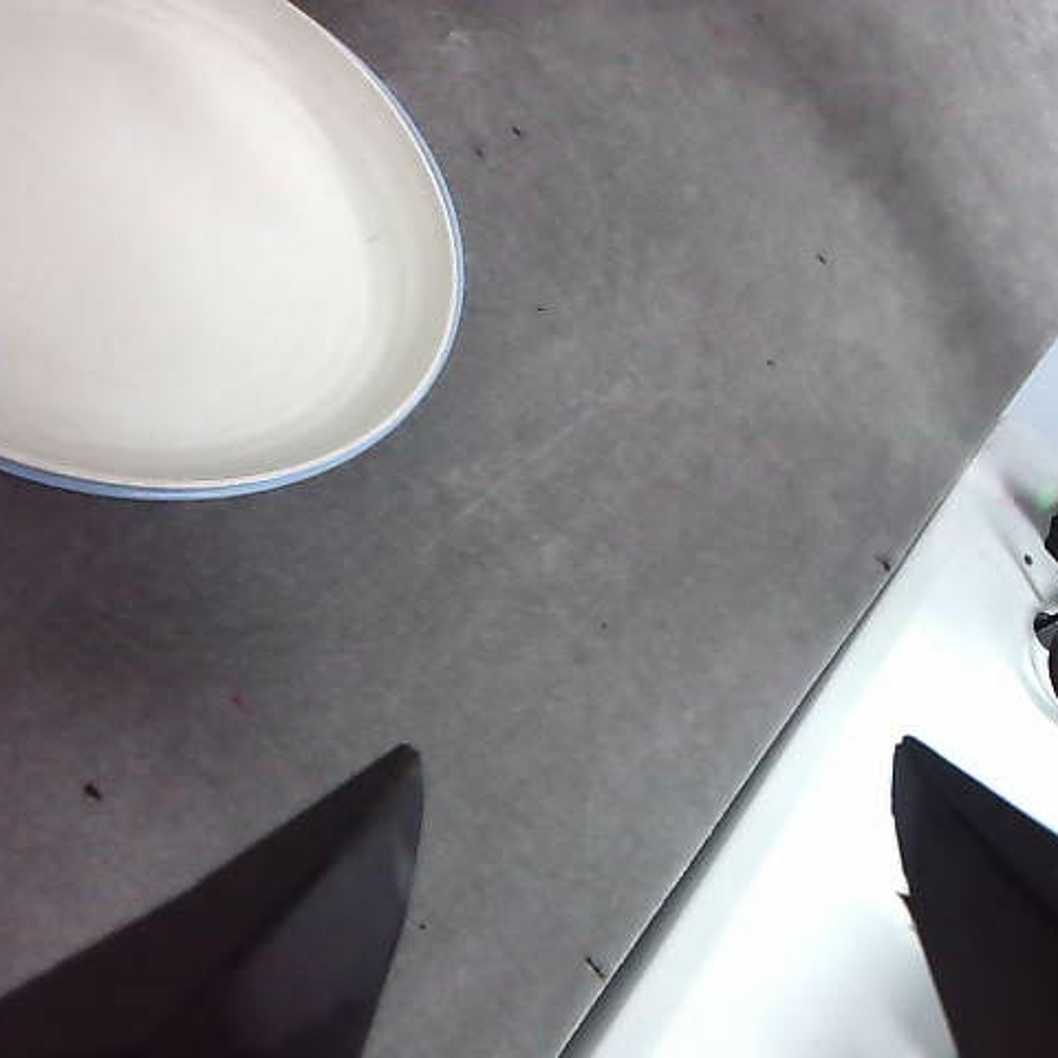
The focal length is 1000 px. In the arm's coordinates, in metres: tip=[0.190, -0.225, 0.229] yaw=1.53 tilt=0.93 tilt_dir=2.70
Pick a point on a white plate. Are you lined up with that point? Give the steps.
White plate: at (162, 243)
Where the gripper would land if lowered vertically: (331, 931)
Gap right in the picture ≈ -0.085 m
Gap up in the picture ≈ 0.199 m
Picture right, in the arm's axes = (cos(yaw), sin(yaw)) = (cos(1.53), sin(1.53)) = (0.041, 0.999)
Picture up, in the arm's axes = (-sin(yaw), cos(yaw)) = (-0.999, 0.041)
Move = gap right * picture right + gap up * picture up = -0.085 * (0.041, 0.999) + 0.199 * (-0.999, 0.041) = (-0.202, -0.077) m
New position = tip + move = (0.190, -0.225) + (-0.202, -0.077) = (-0.012, -0.302) m
Length of the move = sqrt((-0.202)^2 + (-0.077)^2) = 0.216 m
Lined up (within 0.02 m)? 0.216 >= 0.02, so no
